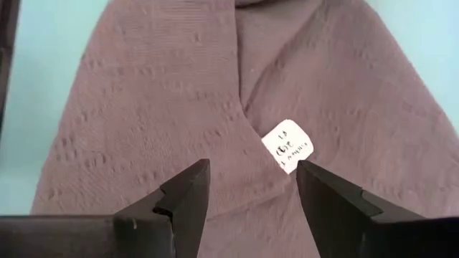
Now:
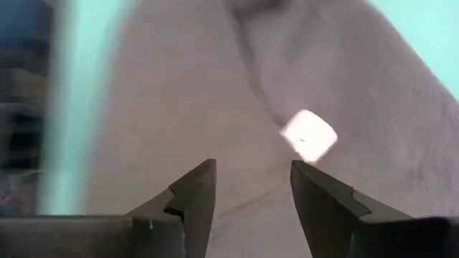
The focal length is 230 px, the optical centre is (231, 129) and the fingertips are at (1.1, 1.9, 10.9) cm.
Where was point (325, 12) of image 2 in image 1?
[325, 12]
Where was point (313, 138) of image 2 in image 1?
[294, 150]
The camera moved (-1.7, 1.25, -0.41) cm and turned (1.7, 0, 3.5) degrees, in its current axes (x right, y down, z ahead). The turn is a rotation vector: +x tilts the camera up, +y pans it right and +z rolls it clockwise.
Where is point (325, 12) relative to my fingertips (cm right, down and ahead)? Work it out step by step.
In image 1: (325, 12)
Lens distortion: small
Corrected for the turn = (325, 12) rotated by (-1.7, 0, -3.5) degrees = (317, 15)
Shift in x = 317 - 325 = -8 px, too small to triangulate
Estimated depth ≈ 24.1 cm
Right of the camera ≈ 10.0 cm
Down from the camera ≈ -12.4 cm
From the fingertips = (right, down, depth) - fingertips = (10.0, -12.4, 24.1) - (1.1, 1.9, 10.9) = (8.9, -14.3, 13.2) cm
Between the fingers? no
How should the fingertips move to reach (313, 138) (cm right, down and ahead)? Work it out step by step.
In image 1: (294, 150)
Lens distortion: small, but the shift is too small to rely on once the turn is undone
Estimated depth ≈ 20.8 cm
Right of the camera = (x - centre x) * depth / focal length = (313 - 231) * 20.8 / 230 = 7.4 cm
Down from the camera = (y - centre y) * depth / focal length = (138 - 129) * 20.8 / 230 = 0.8 cm
From the fingertips = (right, down, depth) - fingertips = (7.4, 0.8, 20.8) - (1.1, 1.9, 10.9) = (6.3, -1.1, 9.9) cm
Between the fingers? no
